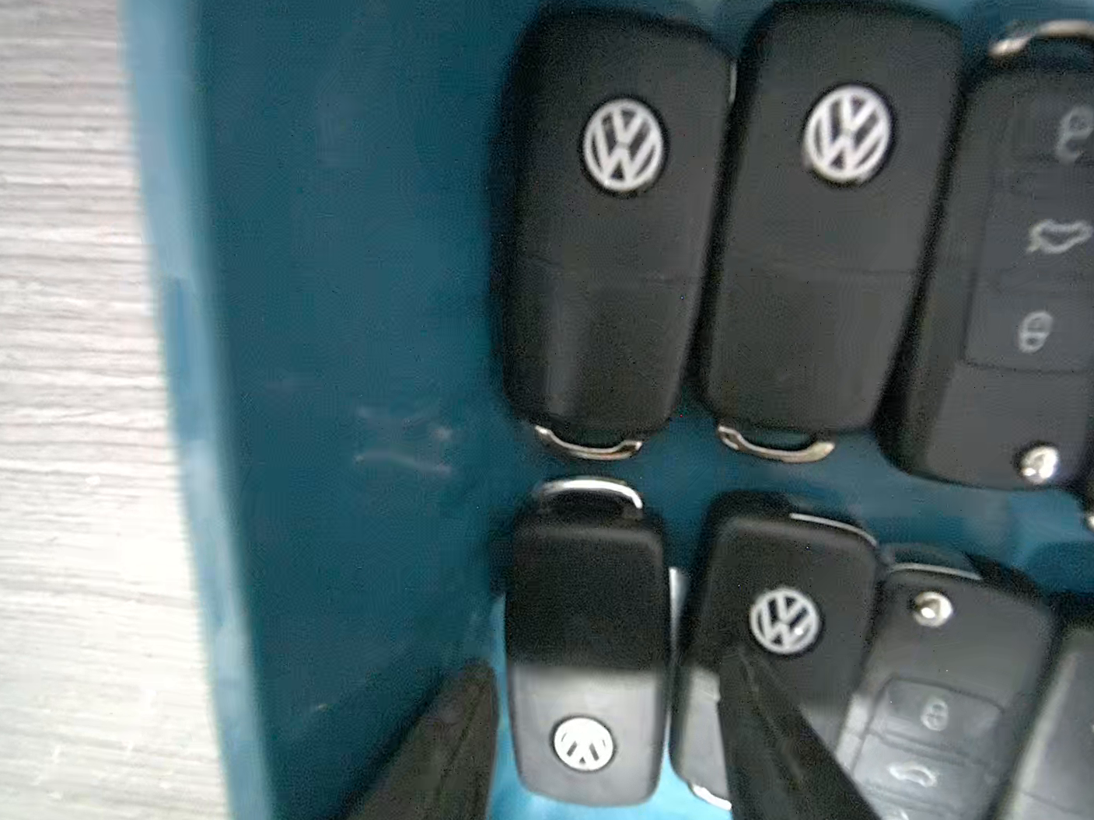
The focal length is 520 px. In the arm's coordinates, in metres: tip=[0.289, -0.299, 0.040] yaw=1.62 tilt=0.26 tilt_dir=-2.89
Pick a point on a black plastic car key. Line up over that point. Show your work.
Black plastic car key: at (584, 648)
Spot straight below the gripper: (602, 651)
Error right in the image: about -0.004 m
Error up in the image: about 0.000 m
Image right, in the arm's axes = (cos(yaw), sin(yaw)) = (cos(1.62), sin(1.62)) = (-0.049, 0.999)
Image up, in the arm's axes = (-sin(yaw), cos(yaw)) = (-0.999, -0.049)
Move = error right * image right + error up * image up = -0.004 * (-0.049, 0.999) + 0.000 * (-0.999, -0.049) = (0.000, -0.004) m
New position = tip + move = (0.289, -0.299) + (0.000, -0.004) = (0.289, -0.303) m
Length of the move = sqrt(0.000^2 + (-0.004)^2) = 0.004 m
Already lined up (within 0.02 m)? 0.004 < 0.02, so yes
